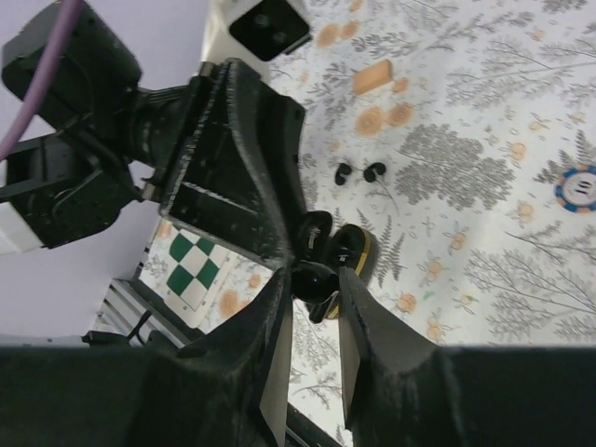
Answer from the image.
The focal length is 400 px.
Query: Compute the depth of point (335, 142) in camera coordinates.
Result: Around 509 mm
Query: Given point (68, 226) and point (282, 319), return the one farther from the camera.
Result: Point (68, 226)
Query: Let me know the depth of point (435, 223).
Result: Around 390 mm
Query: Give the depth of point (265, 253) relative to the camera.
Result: Around 208 mm
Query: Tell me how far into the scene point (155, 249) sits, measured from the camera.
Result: Around 725 mm
